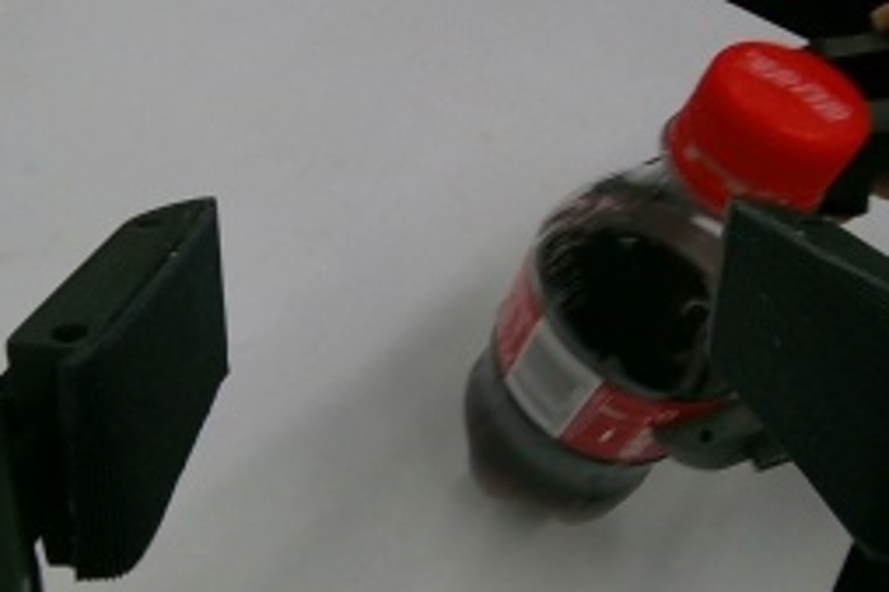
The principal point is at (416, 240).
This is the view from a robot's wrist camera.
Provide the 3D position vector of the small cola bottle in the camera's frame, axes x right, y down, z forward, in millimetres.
(40, 30, 170)
